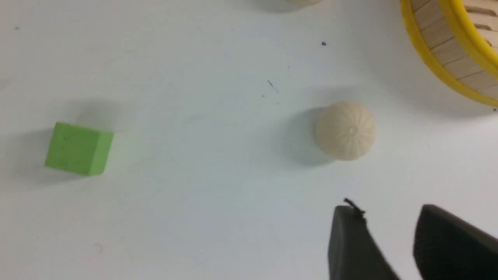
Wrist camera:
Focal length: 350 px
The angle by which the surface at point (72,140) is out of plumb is 86 deg.
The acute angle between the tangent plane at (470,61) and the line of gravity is 3 deg.
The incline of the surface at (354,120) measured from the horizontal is 20 deg.
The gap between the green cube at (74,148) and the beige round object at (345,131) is 17.5 cm.
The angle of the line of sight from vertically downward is 6 deg.
